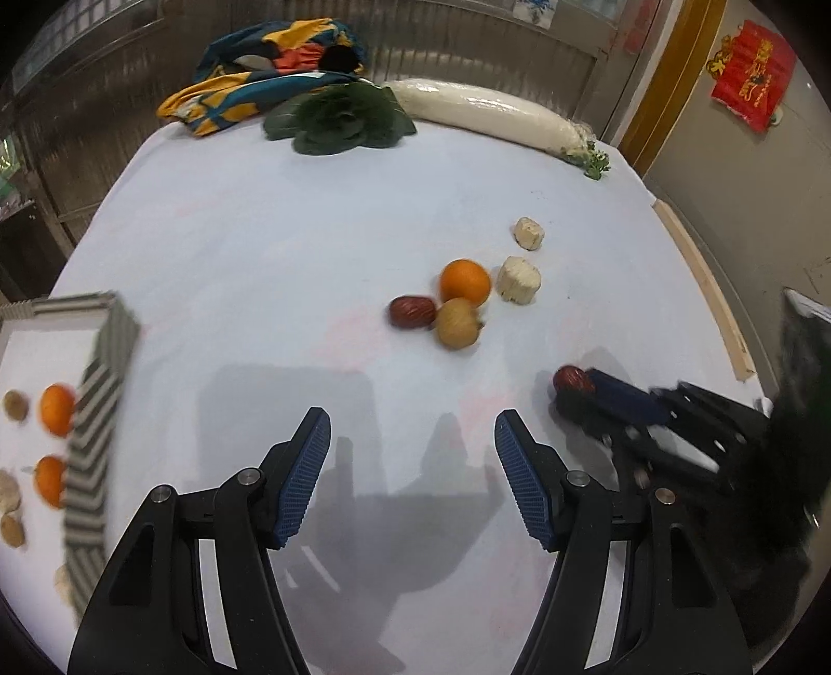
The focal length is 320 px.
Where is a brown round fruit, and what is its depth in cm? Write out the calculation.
Pixel: (408, 310)
Edge pixels: (388, 312), (436, 312)
Size in pixels = 436 - 388 = 48 px
True size: about 2.7 cm
Distance from the camera = focal length * true size / size in pixels = 320 * 2.7 / 48 = 18.0 cm
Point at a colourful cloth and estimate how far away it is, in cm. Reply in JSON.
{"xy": [249, 90], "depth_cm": 27.9}
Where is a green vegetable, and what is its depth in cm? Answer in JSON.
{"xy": [338, 118], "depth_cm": 28.7}
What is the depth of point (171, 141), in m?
0.293
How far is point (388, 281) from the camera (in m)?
0.206
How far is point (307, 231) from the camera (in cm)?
21.9
